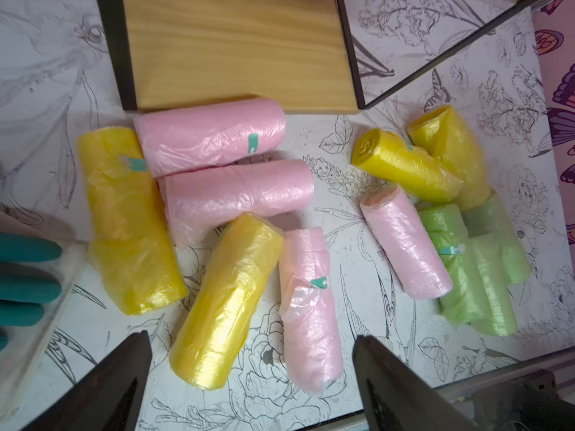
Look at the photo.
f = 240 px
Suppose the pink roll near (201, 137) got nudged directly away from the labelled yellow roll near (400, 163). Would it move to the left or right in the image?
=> left
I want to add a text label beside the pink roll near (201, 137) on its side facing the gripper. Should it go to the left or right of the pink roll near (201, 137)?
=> right
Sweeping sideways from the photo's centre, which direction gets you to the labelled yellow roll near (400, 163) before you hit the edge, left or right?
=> right
